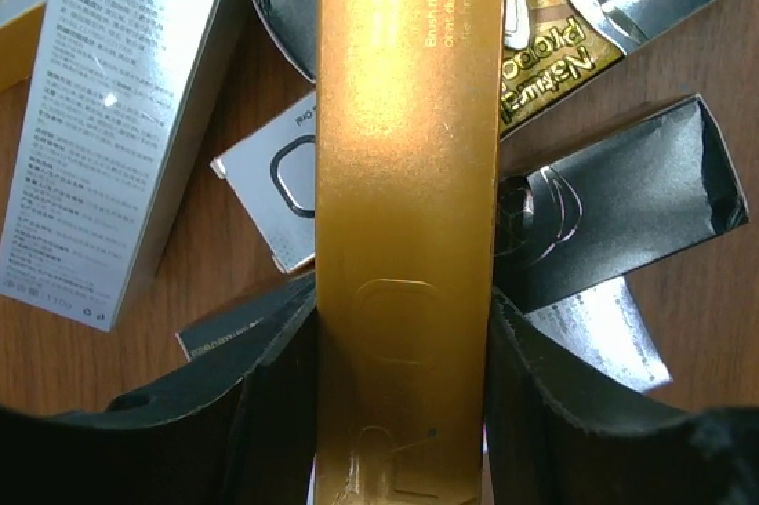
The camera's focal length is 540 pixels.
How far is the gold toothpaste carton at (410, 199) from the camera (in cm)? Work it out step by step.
Physical size ~ 3.9 cm
Edges: (315, 197), (494, 201)
Size in pixels = sqrt((494 - 315)**2 + (201 - 197)**2) = 179 px
Depth = focal length * physical size / size in pixels = 540 * 3.9 / 179 = 11.8 cm
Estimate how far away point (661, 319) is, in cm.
20.8
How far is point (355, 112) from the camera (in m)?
0.114
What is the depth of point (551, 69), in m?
0.164
